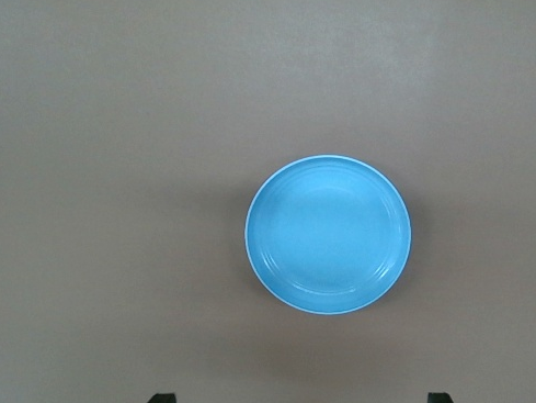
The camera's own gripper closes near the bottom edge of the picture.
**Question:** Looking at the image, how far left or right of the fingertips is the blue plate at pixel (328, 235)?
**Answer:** right 0.007 metres

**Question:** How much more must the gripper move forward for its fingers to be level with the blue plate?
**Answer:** 0.367 metres

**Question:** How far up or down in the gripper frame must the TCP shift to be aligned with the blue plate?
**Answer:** up 0.037 metres

